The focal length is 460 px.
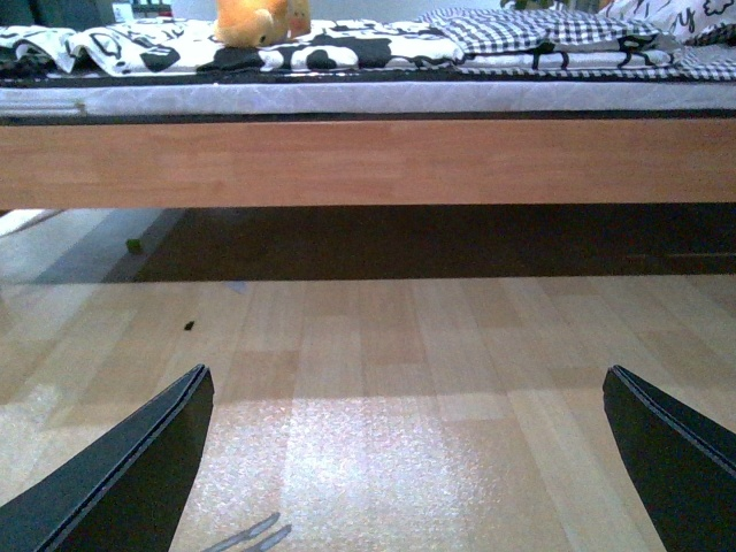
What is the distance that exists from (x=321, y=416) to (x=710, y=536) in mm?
783

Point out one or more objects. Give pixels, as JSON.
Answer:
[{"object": "wooden floor", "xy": [381, 335]}]

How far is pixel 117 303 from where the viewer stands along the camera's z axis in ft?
3.633

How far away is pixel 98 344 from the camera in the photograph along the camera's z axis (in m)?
0.984

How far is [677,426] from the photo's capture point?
0.081 metres

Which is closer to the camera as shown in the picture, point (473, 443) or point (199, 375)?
point (199, 375)

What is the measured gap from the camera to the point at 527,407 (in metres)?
0.831

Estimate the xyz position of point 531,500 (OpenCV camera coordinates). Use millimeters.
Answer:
(238, 320, 659)

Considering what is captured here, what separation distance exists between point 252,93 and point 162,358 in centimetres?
56.3

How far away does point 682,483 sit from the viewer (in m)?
0.080

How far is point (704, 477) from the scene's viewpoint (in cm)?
7.5

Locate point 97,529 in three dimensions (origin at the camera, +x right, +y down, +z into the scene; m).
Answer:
(-0.039, 0.036, 0.065)

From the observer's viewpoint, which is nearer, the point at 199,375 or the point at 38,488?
the point at 38,488

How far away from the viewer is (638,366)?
0.915 m

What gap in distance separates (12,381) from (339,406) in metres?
0.652

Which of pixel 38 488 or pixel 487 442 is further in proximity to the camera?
pixel 487 442

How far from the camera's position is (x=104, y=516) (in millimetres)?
66

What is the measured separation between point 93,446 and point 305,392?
2.697 ft
